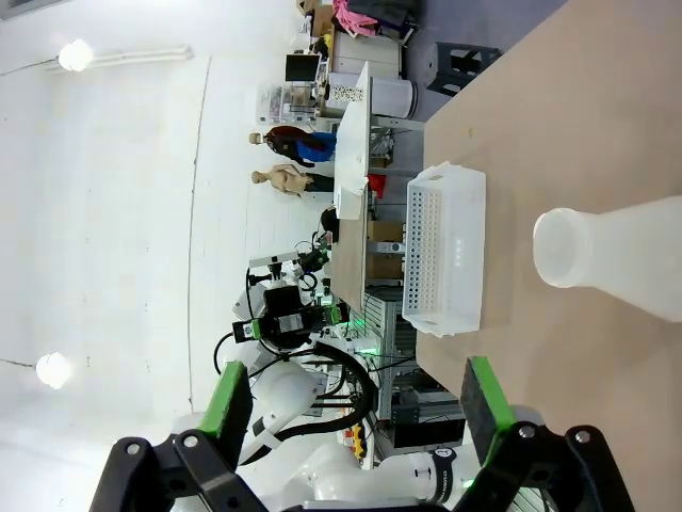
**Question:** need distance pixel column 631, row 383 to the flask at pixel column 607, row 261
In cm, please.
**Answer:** 19.8

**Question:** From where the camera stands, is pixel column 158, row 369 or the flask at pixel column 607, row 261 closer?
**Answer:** flask at pixel column 607, row 261

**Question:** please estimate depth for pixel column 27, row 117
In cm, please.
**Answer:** 393.8

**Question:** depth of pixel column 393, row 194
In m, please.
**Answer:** 3.778

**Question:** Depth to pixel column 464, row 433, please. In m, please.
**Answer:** 2.368

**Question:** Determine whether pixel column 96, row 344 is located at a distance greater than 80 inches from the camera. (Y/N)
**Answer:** Y

